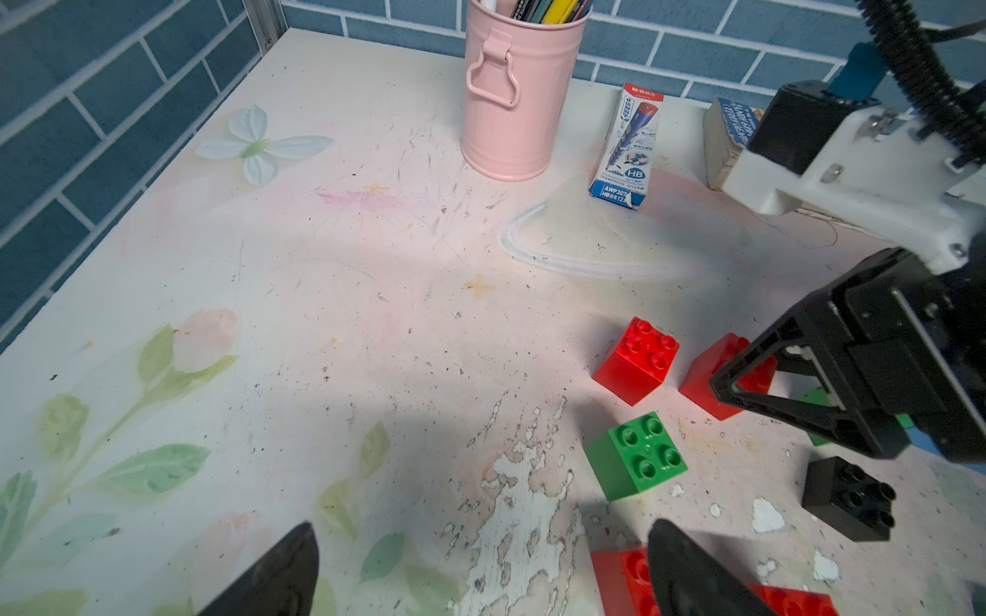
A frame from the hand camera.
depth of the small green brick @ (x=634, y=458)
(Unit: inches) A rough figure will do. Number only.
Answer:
7
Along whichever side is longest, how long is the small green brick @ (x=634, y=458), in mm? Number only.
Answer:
47
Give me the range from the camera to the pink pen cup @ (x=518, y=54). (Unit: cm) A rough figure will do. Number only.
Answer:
25
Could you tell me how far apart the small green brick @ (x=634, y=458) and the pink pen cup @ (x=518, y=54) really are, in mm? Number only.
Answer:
268
